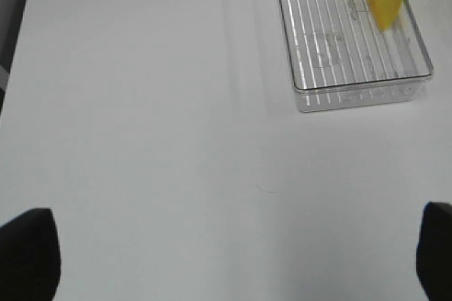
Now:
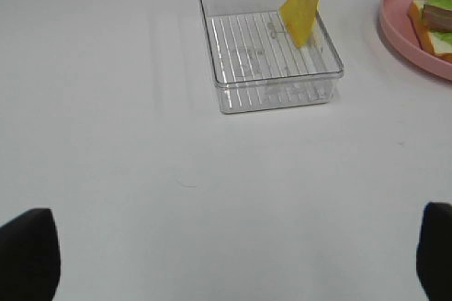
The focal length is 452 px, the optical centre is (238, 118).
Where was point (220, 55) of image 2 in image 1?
[297, 42]
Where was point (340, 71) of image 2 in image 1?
[429, 74]
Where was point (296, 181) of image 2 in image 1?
[375, 191]
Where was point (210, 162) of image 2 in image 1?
[288, 167]
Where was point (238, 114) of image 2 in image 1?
[316, 112]
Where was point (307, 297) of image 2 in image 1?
out of view
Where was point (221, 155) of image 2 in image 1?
[299, 159]
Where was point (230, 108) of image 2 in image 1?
[307, 106]
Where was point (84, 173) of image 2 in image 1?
[169, 176]
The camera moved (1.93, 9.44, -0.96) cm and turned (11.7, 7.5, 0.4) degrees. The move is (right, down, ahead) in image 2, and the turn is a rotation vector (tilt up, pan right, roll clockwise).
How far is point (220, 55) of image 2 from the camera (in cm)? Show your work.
Match in image 1: (297, 42)
Lens distortion: small
Without the rotation = (297, 42) rotated by (-11.7, -7.5, -0.4) degrees = (237, 135)
Disparity in y = 135 − 55 = 80 px
Pixels from centre = 135 − 118 = 17 px
Depth = (focal length × move down − pixels from centre × move ahead) ÷ disparity = (452 × 9.44 − 17 × (-0.96)) ÷ 80 = (4266.88 − (-16.32)) ÷ 80 = 4283.2 ÷ 80 = 53.5 cm
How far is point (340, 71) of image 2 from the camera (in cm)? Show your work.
Match in image 1: (429, 74)
Lens distortion: small
Without the rotation = (429, 74) rotated by (-11.7, -7.5, -0.4) degrees = (363, 166)
Disparity in y = 166 − 71 = 95 px
Pixels from centre = 166 − 118 = 48 px
Depth = (focal length × move down − pixels from centre × move ahead) ÷ disparity = (452 × 9.44 − 48 × (-0.96)) ÷ 95 = (4266.88 − (-46.08)) ÷ 95 = 4312.96 ÷ 95 = 45.4 cm
